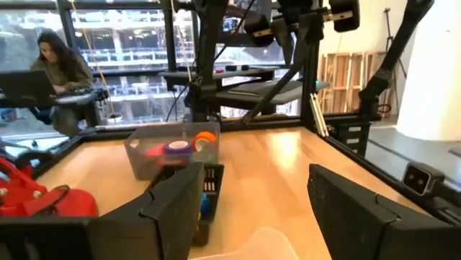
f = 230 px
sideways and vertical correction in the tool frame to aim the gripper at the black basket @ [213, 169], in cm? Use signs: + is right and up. [-5, -15]
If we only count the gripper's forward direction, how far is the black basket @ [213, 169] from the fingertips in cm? 28
